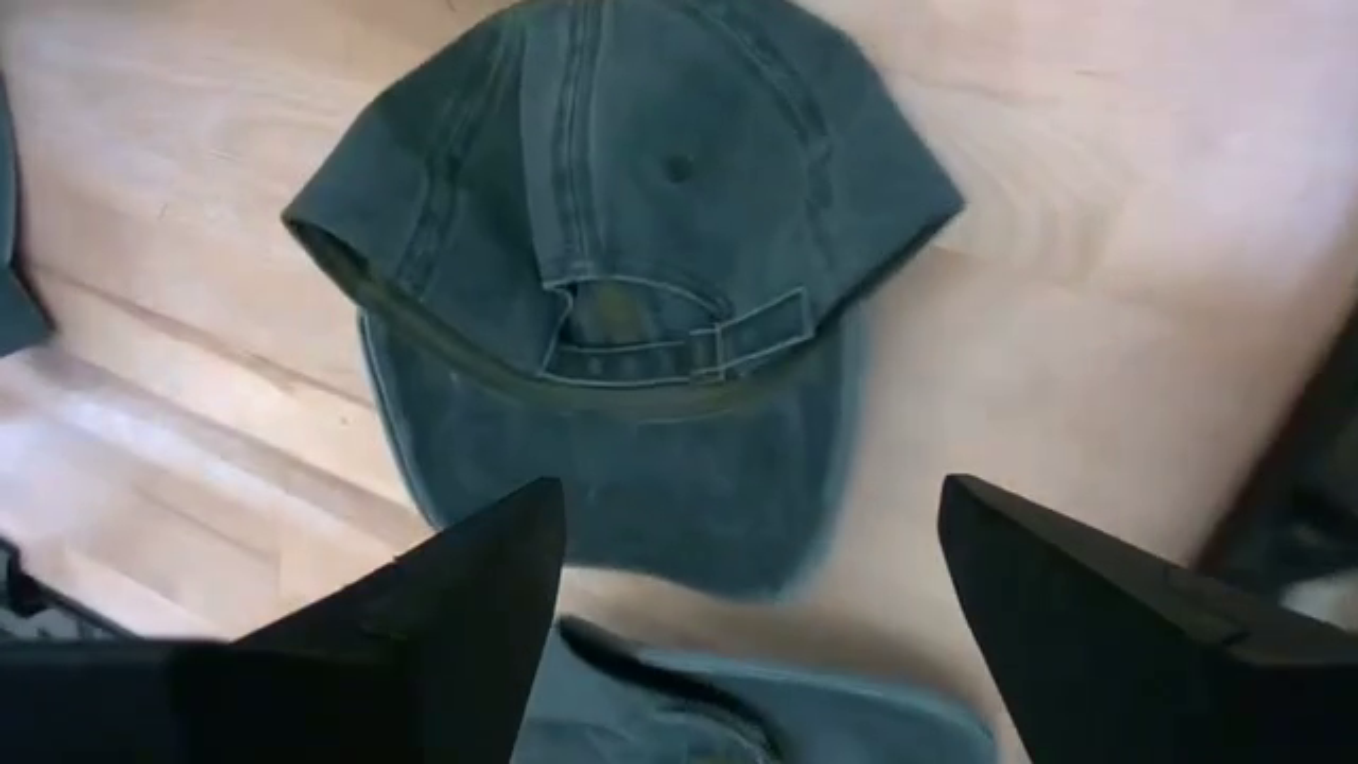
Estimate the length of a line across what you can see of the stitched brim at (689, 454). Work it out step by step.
Actual span ≈ 16.2 cm
Endpoints: (397, 458), (849, 452)
Span in the image = √((849 − 397)² + (458 − 452)²) = 452 px
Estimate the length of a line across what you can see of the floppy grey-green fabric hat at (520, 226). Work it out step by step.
Actual span ≈ 18.3 cm
Endpoints: (334, 152), (862, 364)
Span in the image = √((862 − 334)² + (364 − 152)²) = 569 px
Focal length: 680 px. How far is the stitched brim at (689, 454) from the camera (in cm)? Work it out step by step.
Distance = focal length × actual span / span in the image = 680 × 16.2 / 452 = 24.4 cm
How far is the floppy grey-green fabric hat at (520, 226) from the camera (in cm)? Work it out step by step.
Distance = focal length × actual span / span in the image = 680 × 18.3 / 569 = 21.9 cm
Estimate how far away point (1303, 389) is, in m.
0.206
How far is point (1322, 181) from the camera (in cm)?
19.1
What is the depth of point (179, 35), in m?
0.304
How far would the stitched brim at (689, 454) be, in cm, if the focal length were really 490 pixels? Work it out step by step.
Distance = focal length × actual span / span in the image = 490 × 16.2 / 452 = 17.6 cm
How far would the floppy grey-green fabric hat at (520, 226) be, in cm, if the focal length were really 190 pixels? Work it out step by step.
Distance = focal length × actual span / span in the image = 190 × 18.3 / 569 = 6.1 cm
